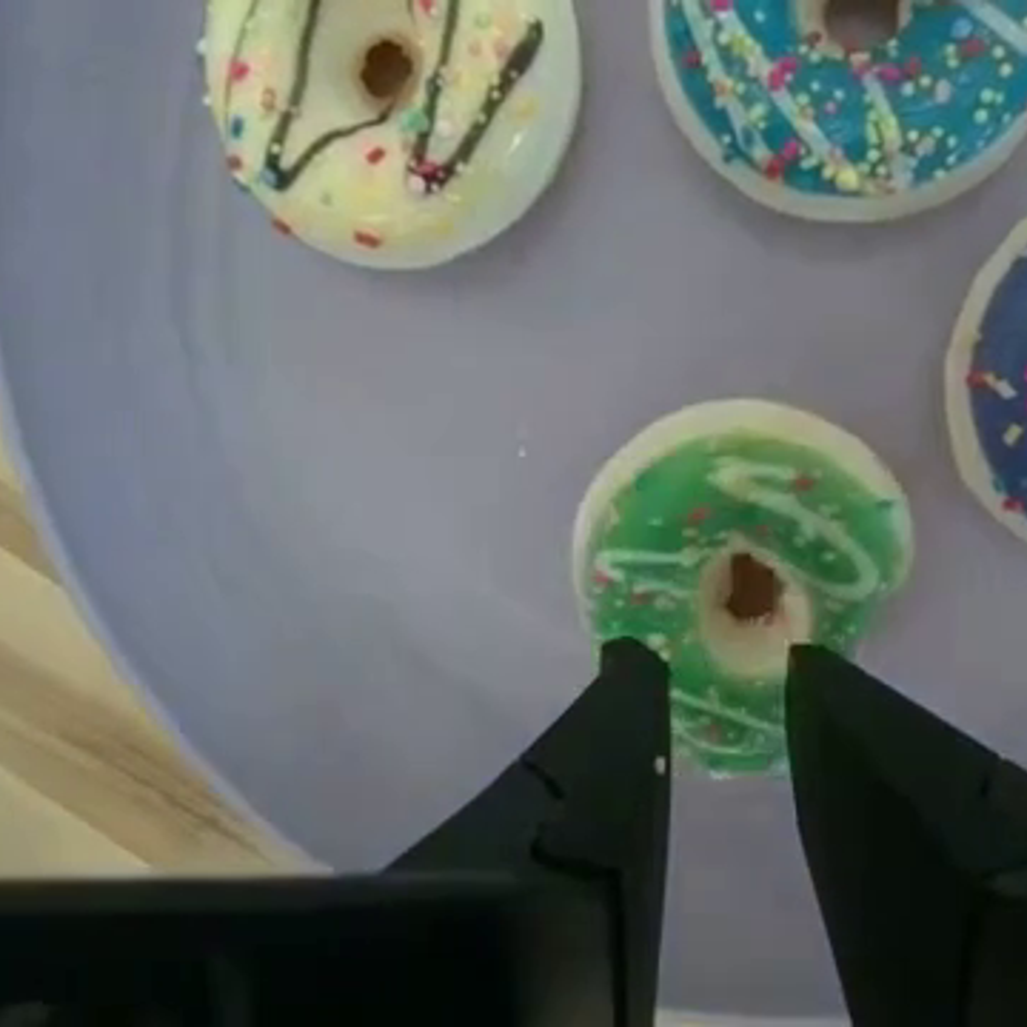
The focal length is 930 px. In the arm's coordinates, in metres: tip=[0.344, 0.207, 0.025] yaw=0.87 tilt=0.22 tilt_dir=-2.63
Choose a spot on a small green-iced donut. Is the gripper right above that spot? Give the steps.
Small green-iced donut: pixel (743, 571)
Going straight down, the gripper lands at: (741, 635)
Gap right in the picture ~ -0.001 m
Gap up in the picture ~ 0.009 m
Picture right, in the arm's axes = (cos(yaw), sin(yaw)) = (cos(0.87), sin(0.87)) = (0.645, 0.764)
Picture up, in the arm's axes = (-sin(yaw), cos(yaw)) = (-0.764, 0.645)
Move = gap right * picture right + gap up * picture up = -0.001 * (0.645, 0.764) + 0.009 * (-0.764, 0.645) = (-0.008, 0.005) m
Goal = tip + move = (0.344, 0.207) + (-0.008, 0.005) = (0.336, 0.212) m
Distance to move = sqrt((-0.008)**2 + 0.005**2) = 0.009 m
Lined up (within 0.02 m)? 0.009 < 0.02, so yes
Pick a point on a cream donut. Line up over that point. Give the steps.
Cream donut: pixel (389, 104)
Going straight down, the gripper lands at: (741, 635)
Gap right in the picture ~ -0.048 m
Gap up in the picture ~ 0.065 m
Picture right, in the arm's axes = (cos(yaw), sin(yaw)) = (cos(0.87), sin(0.87)) = (0.645, 0.764)
Picture up, in the arm's axes = (-sin(yaw), cos(yaw)) = (-0.764, 0.645)
Move = gap right * picture right + gap up * picture up = -0.048 * (0.645, 0.764) + 0.065 * (-0.764, 0.645) = (-0.081, 0.005) m
Goal = tip + move = (0.344, 0.207) + (-0.081, 0.005) = (0.263, 0.212) m
Distance to move = sqrt((-0.081)**2 + 0.005**2) = 0.081 m
Lined up before moving (within 0.02 m)? 0.081 >= 0.02, so no
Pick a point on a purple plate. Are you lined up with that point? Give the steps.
Purple plate: pixel (238, 489)
Going straight down, the gripper lands at: (741, 635)
Gap right in the picture ~ -0.078 m
Gap up in the picture ~ 0.013 m
Picture right, in the arm's axes = (cos(yaw), sin(yaw)) = (cos(0.87), sin(0.87)) = (0.645, 0.764)
Picture up, in the arm's axes = (-sin(yaw), cos(yaw)) = (-0.764, 0.645)
Move = gap right * picture right + gap up * picture up = -0.078 * (0.645, 0.764) + 0.013 * (-0.764, 0.645) = (-0.060, -0.051) m
Goal = tip + move = (0.344, 0.207) + (-0.060, -0.051) = (0.284, 0.156) m
Distance to move = sqrt((-0.060)**2 + (-0.051)**2) = 0.079 m
Lined up (within 0.02 m)? 0.079 >= 0.02, so no
